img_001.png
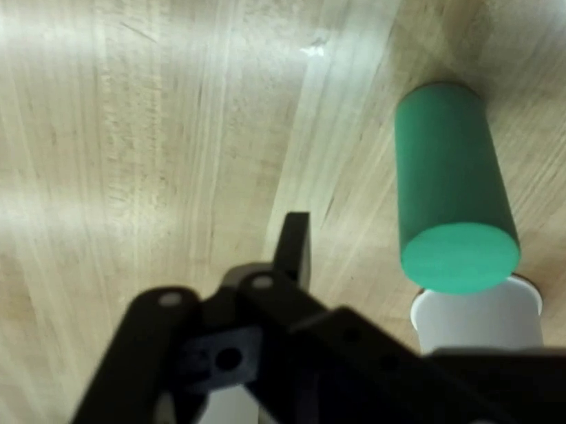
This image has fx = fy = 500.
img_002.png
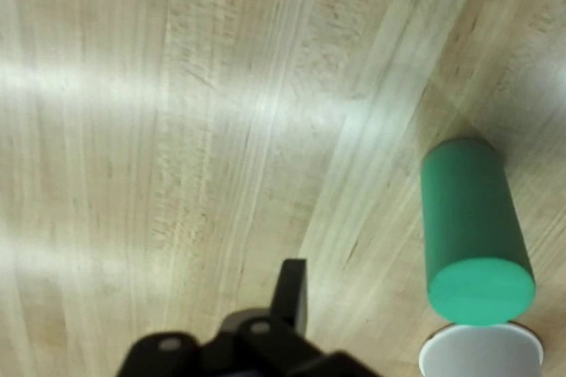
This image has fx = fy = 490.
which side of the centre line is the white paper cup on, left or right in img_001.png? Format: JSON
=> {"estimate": "right"}
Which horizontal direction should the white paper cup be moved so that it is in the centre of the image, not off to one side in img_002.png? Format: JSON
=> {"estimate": "left"}
